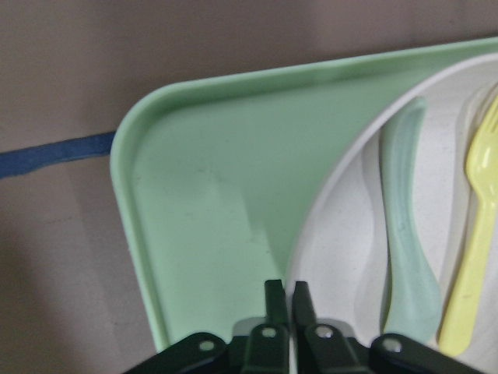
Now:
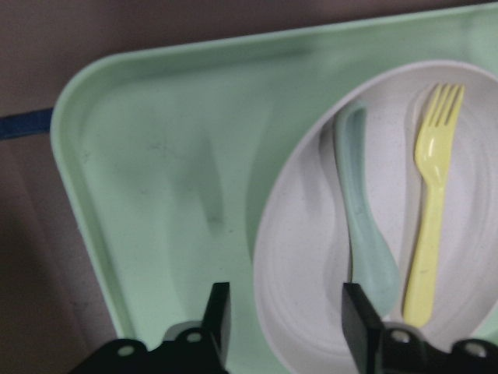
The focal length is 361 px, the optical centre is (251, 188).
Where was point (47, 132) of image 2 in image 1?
[103, 153]
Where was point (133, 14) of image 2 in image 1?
[189, 42]
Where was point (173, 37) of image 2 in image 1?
[225, 63]
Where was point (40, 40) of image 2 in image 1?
[102, 66]
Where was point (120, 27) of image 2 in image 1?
[176, 54]
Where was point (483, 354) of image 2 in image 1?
on the gripper
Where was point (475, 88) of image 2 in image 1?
out of view
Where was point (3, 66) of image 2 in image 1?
[66, 91]
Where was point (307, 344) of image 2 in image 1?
hidden
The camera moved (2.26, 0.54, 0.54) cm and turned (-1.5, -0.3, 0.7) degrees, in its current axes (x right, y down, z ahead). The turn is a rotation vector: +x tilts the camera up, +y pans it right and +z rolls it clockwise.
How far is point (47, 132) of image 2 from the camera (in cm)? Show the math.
Match in image 1: (103, 153)
Lens distortion: small
With the camera's turn undone = (103, 153) rotated by (1.5, 0.3, -0.7) degrees = (104, 145)
Shift in x = 104 - 47 = 57 px
Pixels from centre = 104 - 251 = -147 px
Depth = (focal length * move right - pixels from centre * move ahead) / shift = (361 * 2.26 - (-147) * 0.54) / 57 = (815.86 - (-79.38)) / 57 = 895.24 / 57 = 15.7 cm
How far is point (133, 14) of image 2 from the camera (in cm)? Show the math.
Match in image 1: (189, 42)
Lens distortion: small
With the camera's turn undone = (189, 42) rotated by (1.5, 0.3, -0.7) degrees = (188, 32)
Shift in x = 188 - 133 = 55 px
Pixels from centre = 188 - 251 = -63 px
Depth = (focal length * move right - pixels from centre * move ahead) / shift = (361 * 2.26 - (-63) * 0.54) / 55 = (815.86 - (-34.02)) / 55 = 849.88 / 55 = 15.5 cm
